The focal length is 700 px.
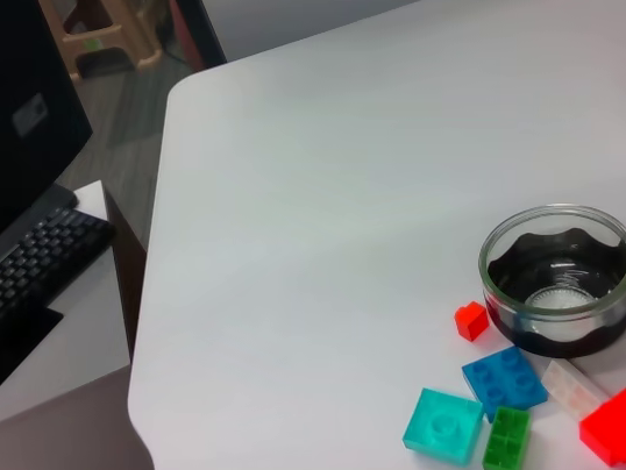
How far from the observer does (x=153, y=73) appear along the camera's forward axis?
8.149 feet

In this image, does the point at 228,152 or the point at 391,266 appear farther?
the point at 228,152

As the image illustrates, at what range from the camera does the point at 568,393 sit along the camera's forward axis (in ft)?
1.14

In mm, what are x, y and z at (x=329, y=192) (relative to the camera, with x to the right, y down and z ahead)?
(12, -31, 521)

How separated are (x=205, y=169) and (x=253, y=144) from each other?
0.148 ft

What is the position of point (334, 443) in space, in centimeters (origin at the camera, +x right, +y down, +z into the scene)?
(1.1, 11.0, 37.3)

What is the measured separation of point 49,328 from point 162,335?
15.03 inches

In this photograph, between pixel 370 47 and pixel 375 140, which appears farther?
pixel 370 47

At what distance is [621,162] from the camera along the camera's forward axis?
1.492 ft

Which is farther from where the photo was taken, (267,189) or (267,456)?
(267,189)

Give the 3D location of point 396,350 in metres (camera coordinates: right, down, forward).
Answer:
(0.047, 0.066, 0.403)

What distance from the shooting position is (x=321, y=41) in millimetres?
685

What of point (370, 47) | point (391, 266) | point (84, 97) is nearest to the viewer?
point (391, 266)

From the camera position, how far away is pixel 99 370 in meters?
0.73

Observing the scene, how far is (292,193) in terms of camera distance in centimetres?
53.3

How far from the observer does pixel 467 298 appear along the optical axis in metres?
0.41

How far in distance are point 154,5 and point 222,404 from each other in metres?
2.46

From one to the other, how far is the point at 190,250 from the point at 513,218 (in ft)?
0.79

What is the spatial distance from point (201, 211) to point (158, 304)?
0.09 metres

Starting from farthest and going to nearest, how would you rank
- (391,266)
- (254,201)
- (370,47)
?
1. (370,47)
2. (254,201)
3. (391,266)

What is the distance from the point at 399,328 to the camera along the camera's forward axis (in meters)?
0.41

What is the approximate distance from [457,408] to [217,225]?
0.817 ft

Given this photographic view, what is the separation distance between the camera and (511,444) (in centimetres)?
33.4
